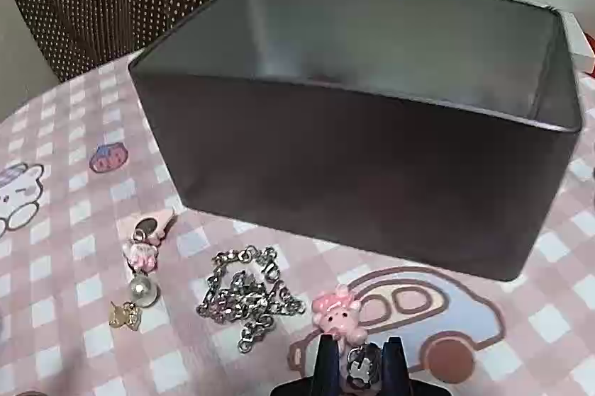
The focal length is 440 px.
Measured point to point, the grey metal box at pixel (403, 120) and the pink bear charm at pixel (336, 309) are 6 cm apart.
The estimated depth of the pink bear charm at pixel (336, 309) from the camera is 14 cm.
